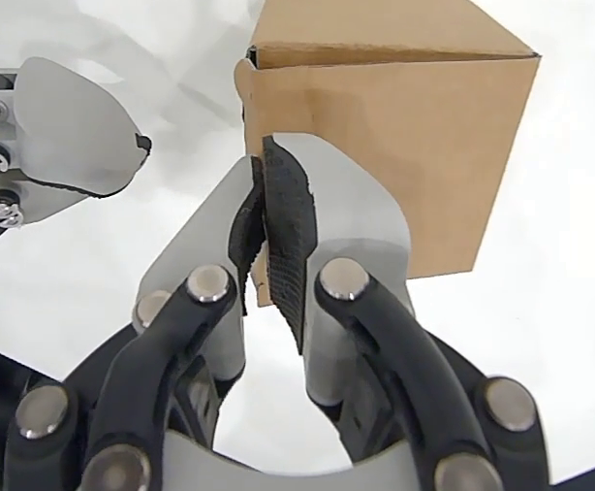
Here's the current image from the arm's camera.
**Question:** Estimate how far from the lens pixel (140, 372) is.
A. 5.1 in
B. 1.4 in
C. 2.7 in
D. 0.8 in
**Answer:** C.

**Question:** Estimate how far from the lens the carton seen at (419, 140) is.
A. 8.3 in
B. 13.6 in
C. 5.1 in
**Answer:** C.

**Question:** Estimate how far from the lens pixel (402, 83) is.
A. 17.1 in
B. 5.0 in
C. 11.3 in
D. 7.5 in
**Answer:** B.

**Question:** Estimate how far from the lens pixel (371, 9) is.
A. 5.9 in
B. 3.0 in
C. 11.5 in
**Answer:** A.

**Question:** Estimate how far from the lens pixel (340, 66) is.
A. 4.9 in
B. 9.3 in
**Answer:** A.

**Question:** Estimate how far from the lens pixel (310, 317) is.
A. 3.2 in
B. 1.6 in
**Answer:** A.

